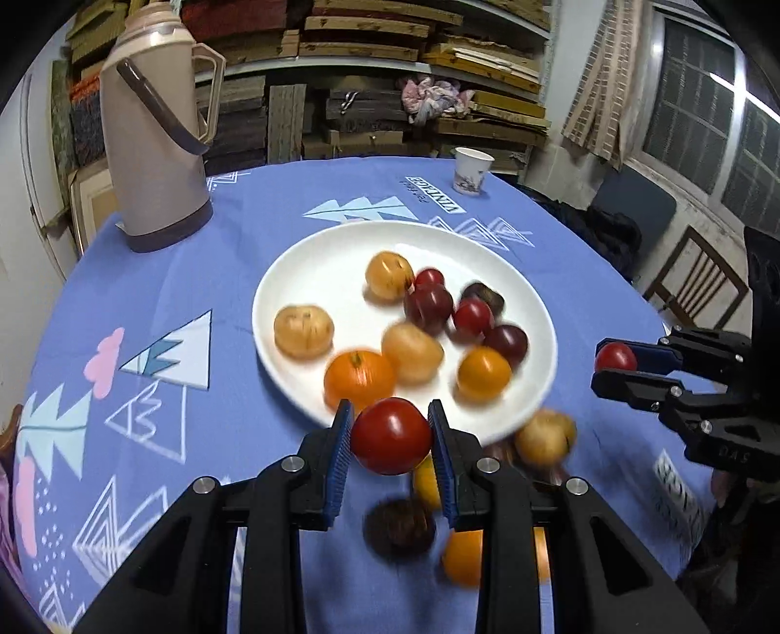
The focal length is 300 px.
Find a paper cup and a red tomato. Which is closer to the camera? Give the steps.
Paper cup: pixel (471, 171), depth ≈ 48.3 cm
Red tomato: pixel (391, 435), depth ≈ 10.0 cm
Compare the depths: 10.0 < 48.3
Answer: red tomato
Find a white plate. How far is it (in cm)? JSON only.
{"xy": [312, 273], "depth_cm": 27.9}
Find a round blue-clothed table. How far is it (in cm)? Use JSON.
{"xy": [146, 303], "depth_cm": 25.2}
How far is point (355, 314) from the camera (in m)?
0.262
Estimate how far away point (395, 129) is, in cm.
119.4
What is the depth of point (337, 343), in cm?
23.8
